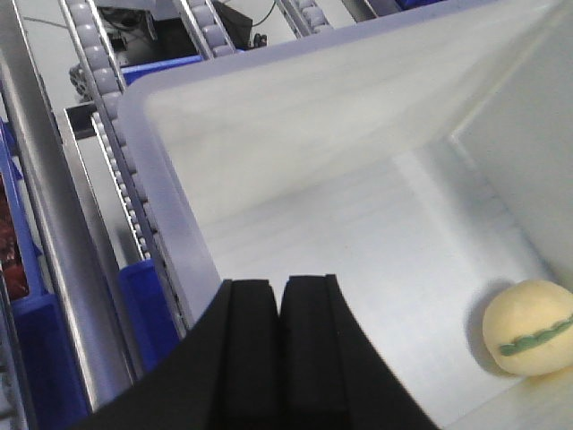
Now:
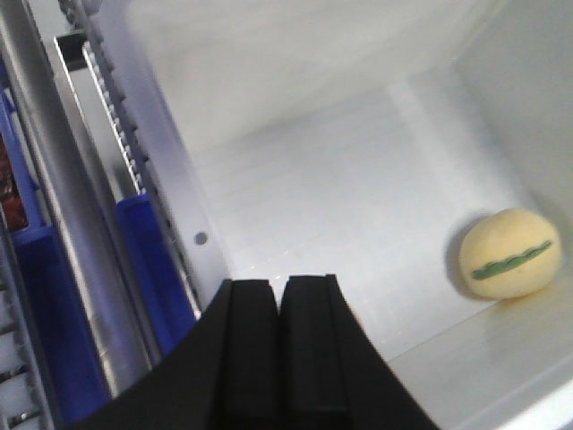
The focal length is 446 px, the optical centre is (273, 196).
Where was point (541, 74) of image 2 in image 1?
[548, 145]
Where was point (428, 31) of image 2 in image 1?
[434, 105]
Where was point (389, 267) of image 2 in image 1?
[409, 343]
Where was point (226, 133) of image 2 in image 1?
[237, 203]
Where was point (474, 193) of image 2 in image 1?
[489, 263]
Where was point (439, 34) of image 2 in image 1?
[444, 107]
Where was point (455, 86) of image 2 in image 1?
[461, 156]
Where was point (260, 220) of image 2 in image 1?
hidden
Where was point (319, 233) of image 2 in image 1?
hidden
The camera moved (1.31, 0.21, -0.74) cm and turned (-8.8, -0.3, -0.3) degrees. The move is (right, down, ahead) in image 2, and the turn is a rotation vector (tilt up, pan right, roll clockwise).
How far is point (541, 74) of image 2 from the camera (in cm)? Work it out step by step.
Match in image 1: (548, 145)
Lens distortion: small
Corrected for the turn = (548, 145) rotated by (8.8, 0.3, 0.3) degrees = (560, 75)
Shift in x = 560 - 541 = 19 px
Pixels from centre = 560 - 273 = 287 px
Depth = (focal length * move right - pixels from centre * move ahead) / shift = (446 * 1.31 - 287 * (-0.74)) / 19 = (584.26 - (-212.38)) / 19 = 796.64 / 19 = 41.9 cm
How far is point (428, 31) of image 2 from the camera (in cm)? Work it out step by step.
Match in image 1: (434, 105)
Lens distortion: small
Corrected for the turn = (434, 105) rotated by (8.8, 0.3, 0.3) degrees = (445, 31)
Shift in x = 445 - 428 = 17 px
Pixels from centre = 445 - 273 = 172 px
Depth = (focal length * move right - pixels from centre * move ahead) / shift = (446 * 1.31 - 172 * (-0.74)) / 17 = (584.26 - (-127.28)) / 17 = 711.54 / 17 = 41.9 cm
